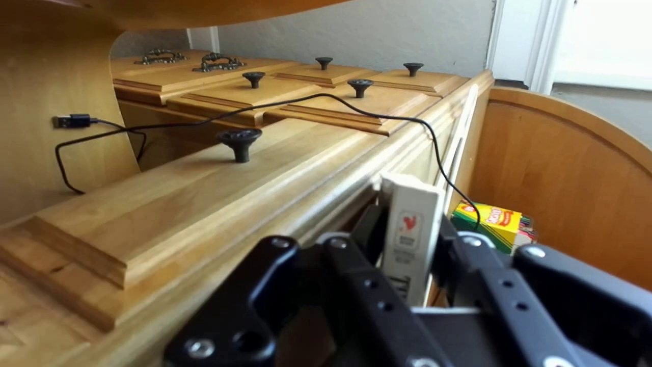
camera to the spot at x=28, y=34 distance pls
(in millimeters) I'd estimate 326 millimeters.
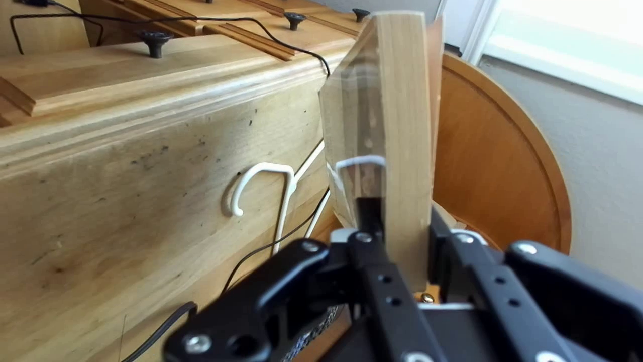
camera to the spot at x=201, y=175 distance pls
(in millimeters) I'd estimate 296 millimeters.
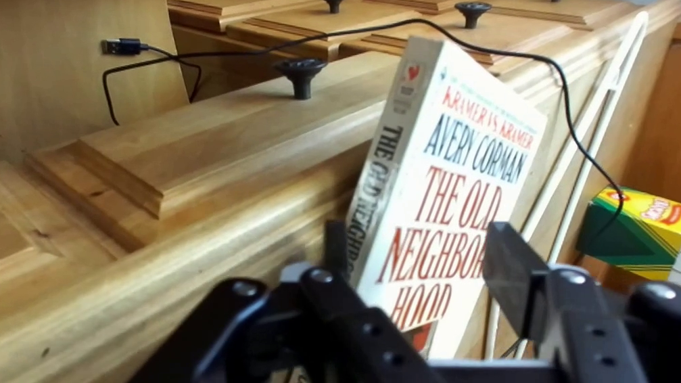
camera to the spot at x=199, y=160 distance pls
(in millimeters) I'd estimate 207 millimeters.
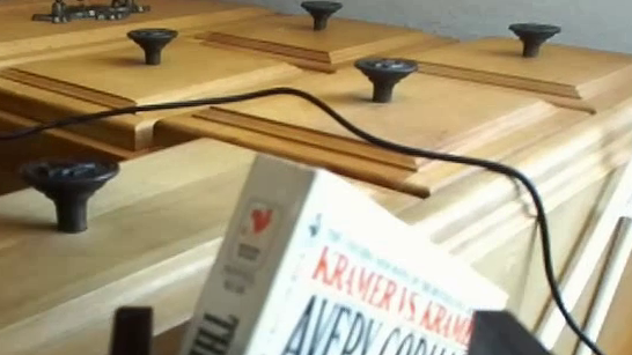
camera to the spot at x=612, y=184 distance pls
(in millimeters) I'd estimate 390 millimeters.
